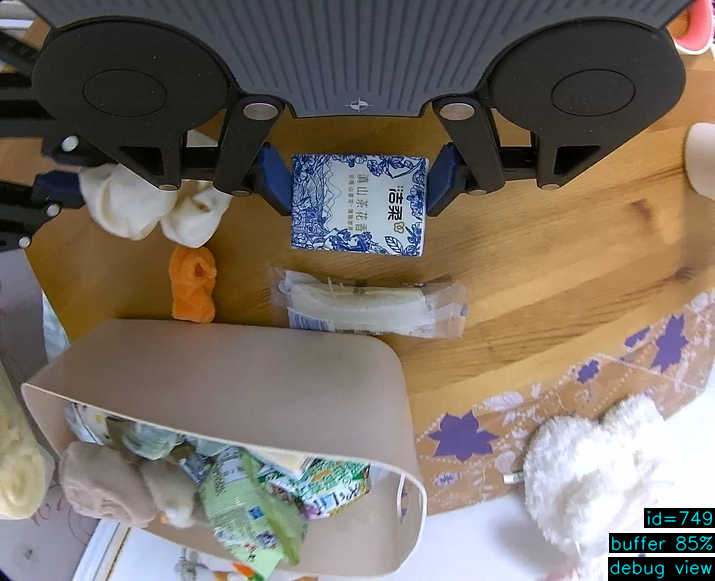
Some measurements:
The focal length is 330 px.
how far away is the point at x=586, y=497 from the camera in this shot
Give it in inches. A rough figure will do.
8 in.
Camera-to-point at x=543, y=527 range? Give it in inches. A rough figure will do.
9 in.
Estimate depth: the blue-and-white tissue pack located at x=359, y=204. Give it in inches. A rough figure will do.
5 in.
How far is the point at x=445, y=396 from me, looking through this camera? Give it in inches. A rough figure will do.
10 in.
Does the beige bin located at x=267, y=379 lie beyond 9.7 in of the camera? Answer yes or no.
No.
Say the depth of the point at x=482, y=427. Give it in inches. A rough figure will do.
11 in.
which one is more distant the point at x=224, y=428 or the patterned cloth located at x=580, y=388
The patterned cloth located at x=580, y=388.
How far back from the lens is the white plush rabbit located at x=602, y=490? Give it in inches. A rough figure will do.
7 in.
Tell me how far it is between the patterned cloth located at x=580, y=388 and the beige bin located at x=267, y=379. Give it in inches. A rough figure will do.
11 in.
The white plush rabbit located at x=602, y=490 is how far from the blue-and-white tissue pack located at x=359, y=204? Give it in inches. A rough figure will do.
11 in.
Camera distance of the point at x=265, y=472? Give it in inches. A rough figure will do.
8 in.
